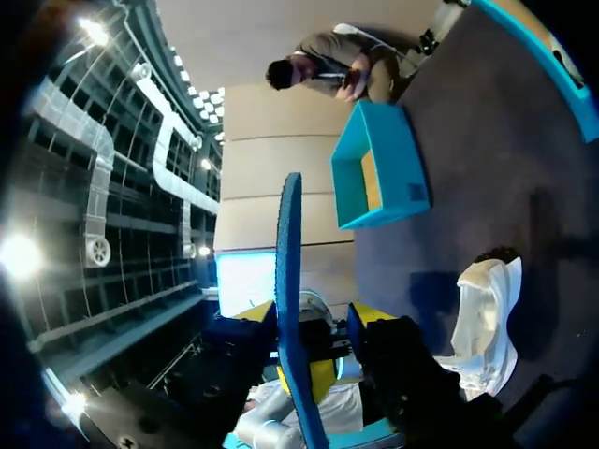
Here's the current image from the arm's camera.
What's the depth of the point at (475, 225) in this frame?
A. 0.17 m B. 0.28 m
B
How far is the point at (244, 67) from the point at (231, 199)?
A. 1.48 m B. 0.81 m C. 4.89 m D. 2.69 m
A
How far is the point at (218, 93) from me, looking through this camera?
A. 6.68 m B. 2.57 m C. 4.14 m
C
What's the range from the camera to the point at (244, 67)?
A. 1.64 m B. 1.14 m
B
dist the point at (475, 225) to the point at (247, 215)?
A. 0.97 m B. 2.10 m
B
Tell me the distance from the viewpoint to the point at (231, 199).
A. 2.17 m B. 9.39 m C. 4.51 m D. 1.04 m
A
